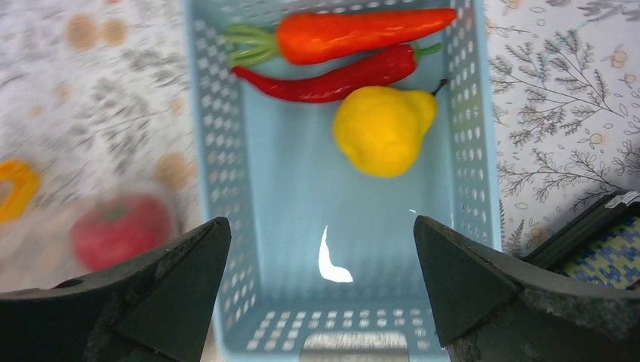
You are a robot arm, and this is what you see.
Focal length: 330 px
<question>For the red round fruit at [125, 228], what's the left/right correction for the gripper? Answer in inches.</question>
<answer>left 6.7</answer>
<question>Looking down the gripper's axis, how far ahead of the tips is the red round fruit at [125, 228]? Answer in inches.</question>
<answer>2.7</answer>
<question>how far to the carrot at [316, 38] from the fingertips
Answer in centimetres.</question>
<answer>17.9</answer>
